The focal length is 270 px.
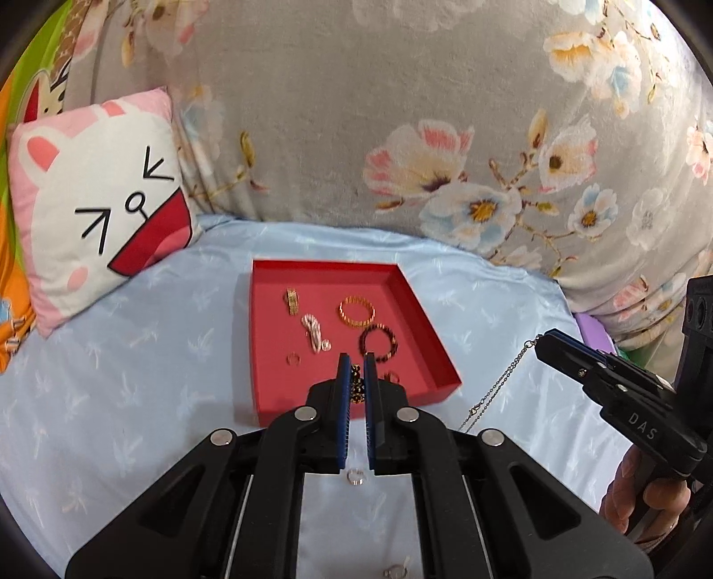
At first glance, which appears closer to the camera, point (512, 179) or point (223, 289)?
point (223, 289)

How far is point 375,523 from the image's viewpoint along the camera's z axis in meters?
0.198

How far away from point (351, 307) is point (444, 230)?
11.30 inches

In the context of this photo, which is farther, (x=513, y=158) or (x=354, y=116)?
(x=513, y=158)

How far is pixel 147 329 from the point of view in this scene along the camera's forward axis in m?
0.291

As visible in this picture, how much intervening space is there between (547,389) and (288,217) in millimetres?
606

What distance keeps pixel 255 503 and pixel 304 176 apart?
50.1 centimetres

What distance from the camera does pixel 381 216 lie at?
545 millimetres

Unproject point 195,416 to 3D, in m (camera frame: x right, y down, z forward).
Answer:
(-0.175, 0.138, 0.236)

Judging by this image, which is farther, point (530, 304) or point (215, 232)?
point (530, 304)

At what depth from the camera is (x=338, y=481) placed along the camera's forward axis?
0.230m

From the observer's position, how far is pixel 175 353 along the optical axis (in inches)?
11.15

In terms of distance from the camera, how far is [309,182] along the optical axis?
480 mm

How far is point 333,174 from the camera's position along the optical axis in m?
0.470

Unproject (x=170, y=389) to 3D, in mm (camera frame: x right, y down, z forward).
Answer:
(-214, 116, 247)

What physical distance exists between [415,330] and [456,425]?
0.159 meters

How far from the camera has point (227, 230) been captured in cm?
47.2
